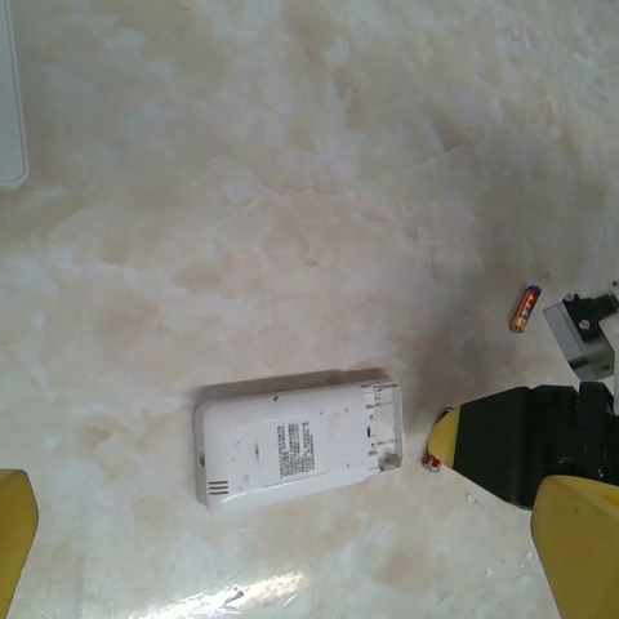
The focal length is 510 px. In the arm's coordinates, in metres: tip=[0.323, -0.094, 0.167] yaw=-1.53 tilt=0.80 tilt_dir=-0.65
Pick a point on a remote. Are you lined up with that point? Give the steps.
Remote: at (299, 442)
Going straight down, the gripper lands at: (91, 429)
Gap right in the image ~ 0.098 m
Gap up in the image ~ -0.009 m
Image right, in the arm's axes = (cos(yaw), sin(yaw)) = (cos(-1.53), sin(-1.53)) = (0.041, -0.999)
Image up, in the arm's axes = (-sin(yaw), cos(yaw)) = (0.999, 0.041)
Move = gap right * image right + gap up * image up = 0.098 * (0.041, -0.999) + (-0.009) * (0.999, 0.041) = (-0.005, -0.098) m
New position = tip + move = (0.323, -0.094) + (-0.005, -0.098) = (0.318, -0.192) m
Distance to move = sqrt((-0.005)**2 + (-0.098)**2) = 0.098 m
Lined up (within 0.02 m)? 0.098 >= 0.02, so no
